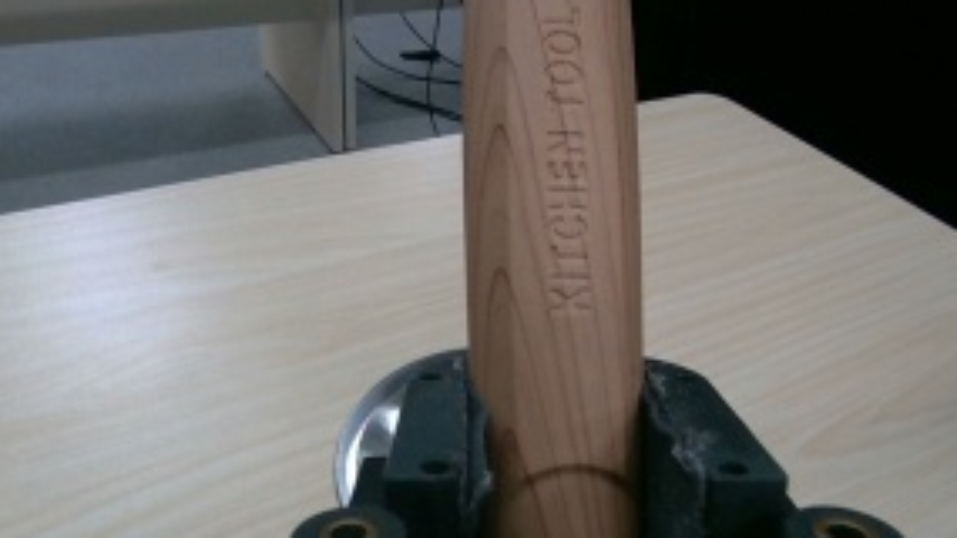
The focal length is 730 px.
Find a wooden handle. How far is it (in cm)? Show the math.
Pixel: (549, 85)
Edges: (469, 275), (641, 271)
Span in the image = sqrt((641 - 469)^2 + (275 - 271)^2) = 172 px
Physical span: about 2.3 cm
Depth = focal length * physical span / span in the image = 730 * 2.3 / 172 = 9.8 cm
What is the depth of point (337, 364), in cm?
35.3
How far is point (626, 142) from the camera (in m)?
0.099
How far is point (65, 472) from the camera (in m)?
0.291
